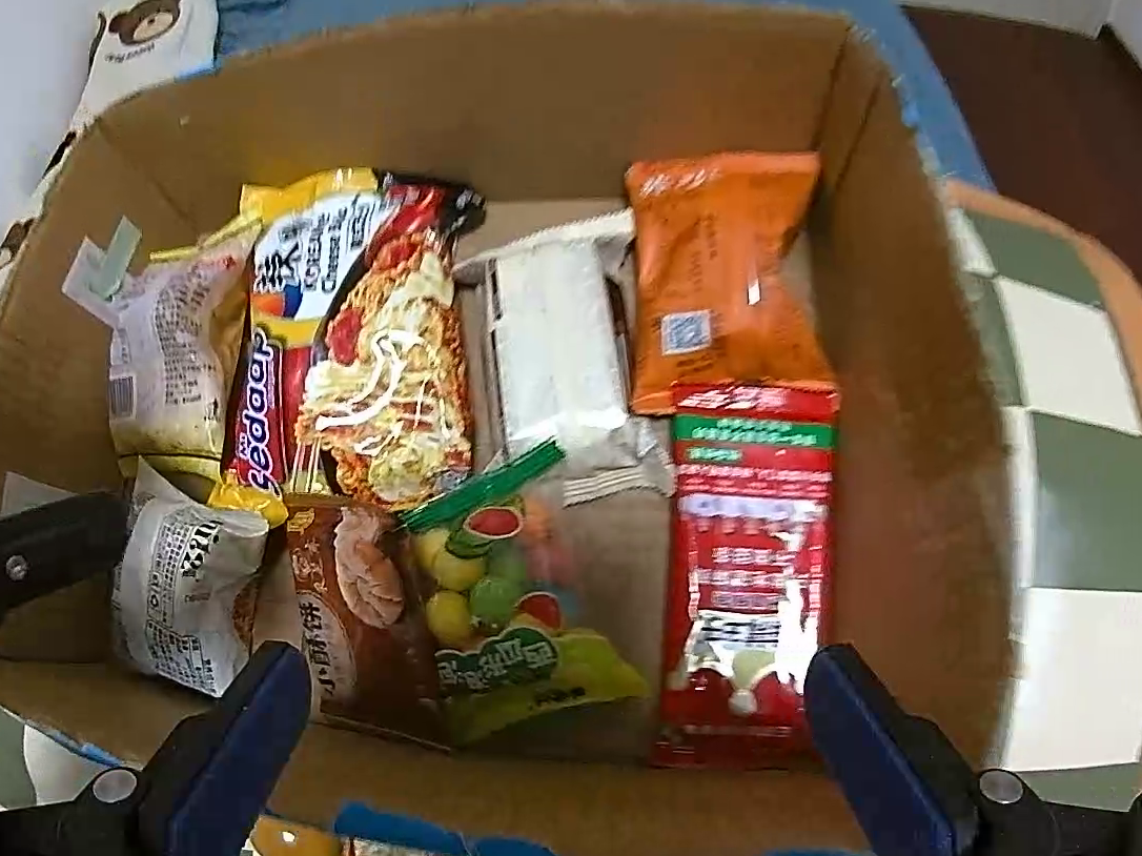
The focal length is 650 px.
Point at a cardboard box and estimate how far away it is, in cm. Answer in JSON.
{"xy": [527, 102], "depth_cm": 22.8}
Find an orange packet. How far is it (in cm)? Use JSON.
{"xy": [719, 221], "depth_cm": 22.7}
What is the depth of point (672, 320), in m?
0.23
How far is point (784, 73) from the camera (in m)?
0.20
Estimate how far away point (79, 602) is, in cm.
23.6
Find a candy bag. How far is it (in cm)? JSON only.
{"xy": [486, 549], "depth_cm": 21.1}
